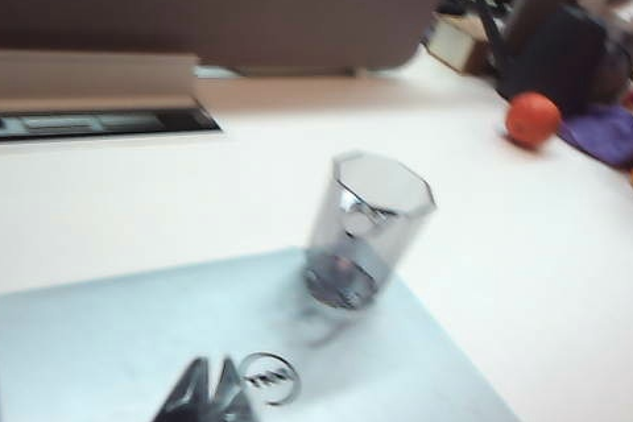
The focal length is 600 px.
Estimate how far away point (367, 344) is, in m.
0.45
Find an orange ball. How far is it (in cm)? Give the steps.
Pixel: (532, 123)
Endpoints: (524, 145), (541, 94)
Size in pixels = sqrt((541 - 524)**2 + (145 - 94)**2) = 54 px
Real size ~ 7.8 cm
Depth = focal length * real size / size in pixels = 600 * 7.8 / 54 = 86.7 cm
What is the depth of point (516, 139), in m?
0.90
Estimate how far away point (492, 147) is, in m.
0.87
